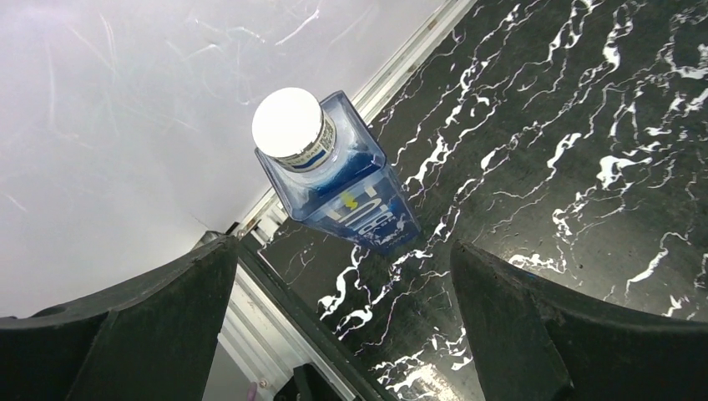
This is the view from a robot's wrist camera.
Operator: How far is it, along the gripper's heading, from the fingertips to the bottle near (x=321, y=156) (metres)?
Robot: 0.038
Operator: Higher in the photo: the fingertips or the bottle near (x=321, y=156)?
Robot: the bottle near (x=321, y=156)
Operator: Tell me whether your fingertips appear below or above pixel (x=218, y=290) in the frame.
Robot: above
